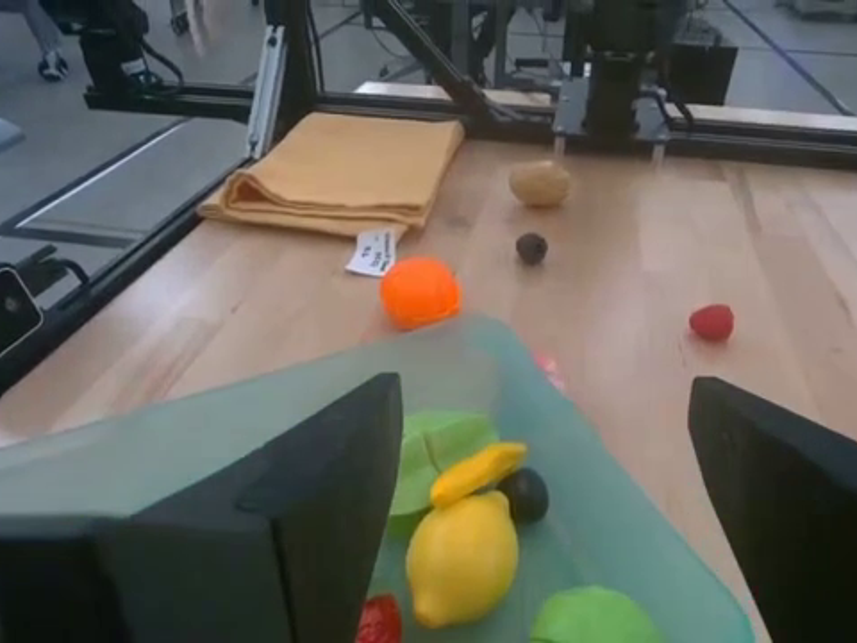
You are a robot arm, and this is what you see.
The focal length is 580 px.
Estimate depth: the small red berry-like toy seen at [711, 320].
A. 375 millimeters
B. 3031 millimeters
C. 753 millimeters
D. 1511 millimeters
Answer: A
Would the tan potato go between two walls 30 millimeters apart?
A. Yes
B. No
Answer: B
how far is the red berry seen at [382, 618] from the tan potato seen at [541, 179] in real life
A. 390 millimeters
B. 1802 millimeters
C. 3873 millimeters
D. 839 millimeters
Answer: A
